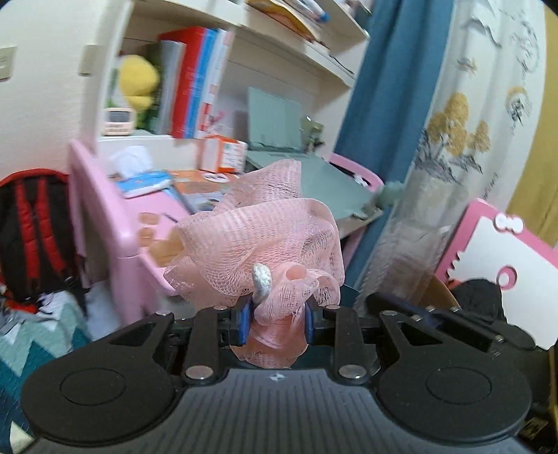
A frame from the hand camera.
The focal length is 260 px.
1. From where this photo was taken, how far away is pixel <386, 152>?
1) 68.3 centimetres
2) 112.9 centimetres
2
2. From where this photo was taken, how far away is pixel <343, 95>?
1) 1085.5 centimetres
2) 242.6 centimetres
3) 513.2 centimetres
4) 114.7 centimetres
4
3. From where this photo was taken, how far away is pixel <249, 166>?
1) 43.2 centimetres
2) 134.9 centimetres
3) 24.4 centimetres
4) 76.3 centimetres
4
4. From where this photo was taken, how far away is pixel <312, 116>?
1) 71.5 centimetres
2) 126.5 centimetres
2
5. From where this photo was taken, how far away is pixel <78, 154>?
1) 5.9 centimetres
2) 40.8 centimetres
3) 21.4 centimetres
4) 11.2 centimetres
2
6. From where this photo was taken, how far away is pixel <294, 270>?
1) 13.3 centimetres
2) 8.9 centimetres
1
